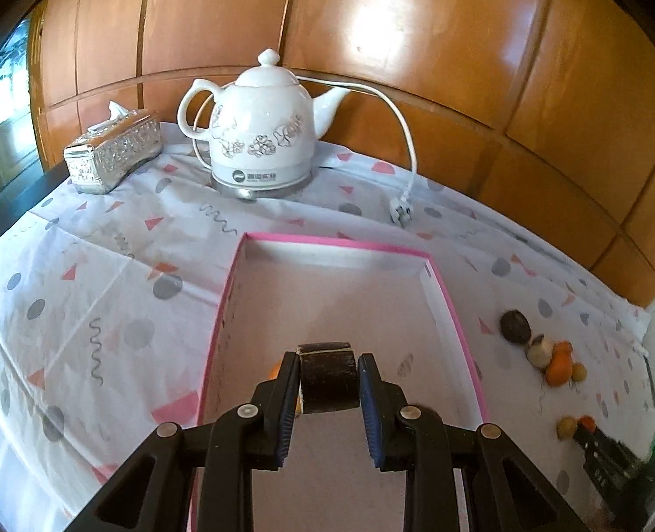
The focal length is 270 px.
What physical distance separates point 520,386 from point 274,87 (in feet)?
1.393

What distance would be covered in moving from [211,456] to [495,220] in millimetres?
508

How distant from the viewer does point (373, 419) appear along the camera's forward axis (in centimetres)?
7.4

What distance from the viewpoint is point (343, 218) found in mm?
309

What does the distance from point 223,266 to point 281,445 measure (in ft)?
0.663

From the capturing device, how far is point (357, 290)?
24.3 centimetres

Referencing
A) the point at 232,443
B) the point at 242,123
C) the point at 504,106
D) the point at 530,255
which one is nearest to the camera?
the point at 232,443

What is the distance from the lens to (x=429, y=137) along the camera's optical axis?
15.20 inches

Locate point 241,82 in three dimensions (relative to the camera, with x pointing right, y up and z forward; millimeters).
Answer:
(-105, 230, 264)

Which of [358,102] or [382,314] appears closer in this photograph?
[382,314]

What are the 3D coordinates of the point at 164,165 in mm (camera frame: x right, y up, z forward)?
(-280, 180, 381)

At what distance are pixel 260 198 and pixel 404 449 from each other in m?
0.320

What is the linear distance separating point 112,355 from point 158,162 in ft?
1.228

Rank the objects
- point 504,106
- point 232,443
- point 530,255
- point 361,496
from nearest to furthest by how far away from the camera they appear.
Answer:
point 232,443, point 361,496, point 504,106, point 530,255

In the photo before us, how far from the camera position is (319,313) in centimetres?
21.8

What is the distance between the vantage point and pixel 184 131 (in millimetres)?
308

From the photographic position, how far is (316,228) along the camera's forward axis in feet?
0.969

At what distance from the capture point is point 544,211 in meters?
0.385

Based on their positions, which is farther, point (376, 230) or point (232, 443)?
point (376, 230)

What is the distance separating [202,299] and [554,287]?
467 millimetres

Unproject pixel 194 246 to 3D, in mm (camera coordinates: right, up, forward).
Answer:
(-136, 23, 253)

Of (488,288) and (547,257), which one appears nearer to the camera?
(488,288)

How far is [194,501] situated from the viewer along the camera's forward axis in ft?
0.271
